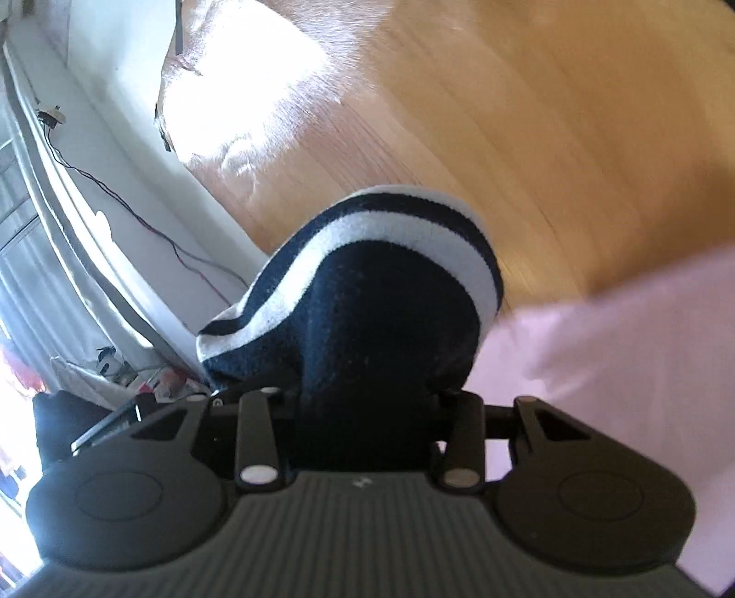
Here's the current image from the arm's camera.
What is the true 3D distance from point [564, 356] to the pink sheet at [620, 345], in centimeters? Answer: 5.2 centimeters
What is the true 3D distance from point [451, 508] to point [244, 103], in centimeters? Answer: 43.3 centimeters
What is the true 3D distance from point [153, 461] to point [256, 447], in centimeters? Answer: 2.3 centimeters
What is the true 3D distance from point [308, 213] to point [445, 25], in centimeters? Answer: 28.0 centimeters
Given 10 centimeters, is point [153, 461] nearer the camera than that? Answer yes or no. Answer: Yes
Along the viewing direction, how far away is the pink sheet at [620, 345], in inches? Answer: 8.0 inches
